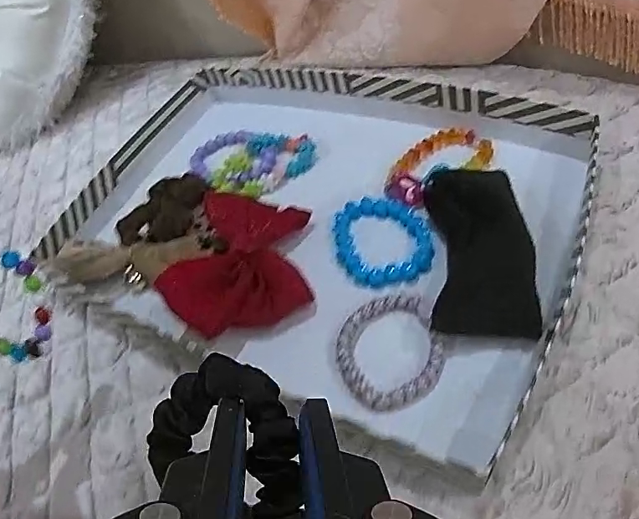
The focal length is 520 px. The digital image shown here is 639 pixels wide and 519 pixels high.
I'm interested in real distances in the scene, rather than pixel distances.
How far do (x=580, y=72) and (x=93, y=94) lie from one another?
0.530 meters

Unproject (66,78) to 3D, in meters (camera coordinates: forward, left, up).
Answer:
(0.480, 0.264, 0.198)

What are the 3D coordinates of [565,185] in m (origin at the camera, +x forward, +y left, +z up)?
(0.293, -0.153, 0.046)

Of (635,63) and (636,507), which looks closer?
(636,507)

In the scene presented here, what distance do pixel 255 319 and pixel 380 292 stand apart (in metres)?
0.068

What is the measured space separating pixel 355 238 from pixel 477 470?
164 mm

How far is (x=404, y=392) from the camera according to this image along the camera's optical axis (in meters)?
0.236

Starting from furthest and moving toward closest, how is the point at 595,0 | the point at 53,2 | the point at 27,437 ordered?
the point at 53,2
the point at 595,0
the point at 27,437

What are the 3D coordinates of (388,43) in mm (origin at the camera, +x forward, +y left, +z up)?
(404, -61, 181)

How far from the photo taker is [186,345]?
244mm

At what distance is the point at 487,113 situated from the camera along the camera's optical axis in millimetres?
321

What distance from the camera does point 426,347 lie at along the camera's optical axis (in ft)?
0.822

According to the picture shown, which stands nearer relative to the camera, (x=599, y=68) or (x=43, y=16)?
(x=599, y=68)

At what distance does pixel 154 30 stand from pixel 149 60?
0.052m

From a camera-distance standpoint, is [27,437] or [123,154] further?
[123,154]

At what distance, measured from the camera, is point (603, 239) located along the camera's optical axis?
0.265 m

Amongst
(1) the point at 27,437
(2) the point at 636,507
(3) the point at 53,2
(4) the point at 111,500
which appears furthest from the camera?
(3) the point at 53,2

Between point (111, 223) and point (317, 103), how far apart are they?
18.7 centimetres

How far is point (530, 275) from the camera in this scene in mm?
226

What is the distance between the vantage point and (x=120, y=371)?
289mm

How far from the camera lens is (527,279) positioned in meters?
0.226

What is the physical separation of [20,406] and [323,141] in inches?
11.10

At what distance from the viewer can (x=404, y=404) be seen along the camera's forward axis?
0.769 feet
